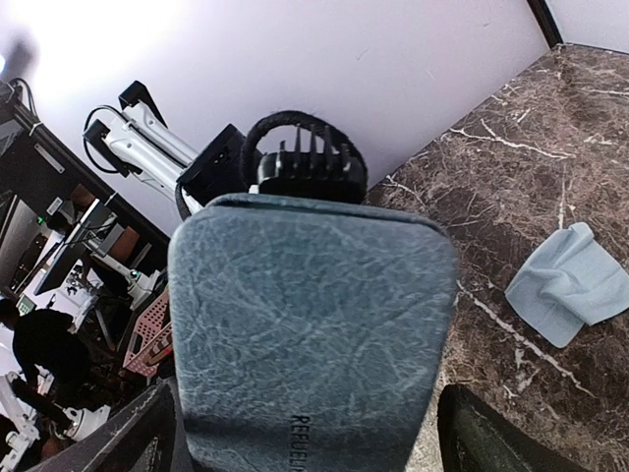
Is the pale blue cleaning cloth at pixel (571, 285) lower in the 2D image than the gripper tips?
No
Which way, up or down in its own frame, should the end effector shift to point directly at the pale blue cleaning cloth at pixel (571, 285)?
Down
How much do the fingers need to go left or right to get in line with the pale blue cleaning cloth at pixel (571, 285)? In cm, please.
25.3 centimetres to the right
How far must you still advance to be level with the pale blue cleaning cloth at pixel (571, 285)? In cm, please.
About 14.5 centimetres
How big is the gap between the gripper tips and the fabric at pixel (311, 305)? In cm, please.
About 4.7 centimetres
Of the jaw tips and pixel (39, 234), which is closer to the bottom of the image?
The jaw tips
